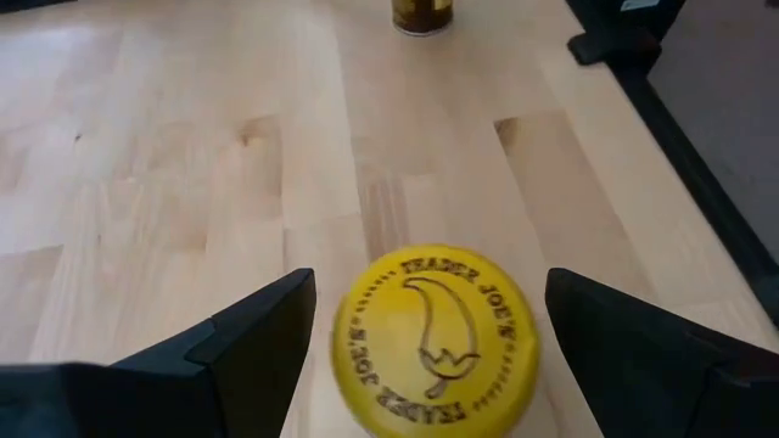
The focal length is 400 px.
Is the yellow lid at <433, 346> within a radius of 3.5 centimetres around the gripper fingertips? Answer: yes
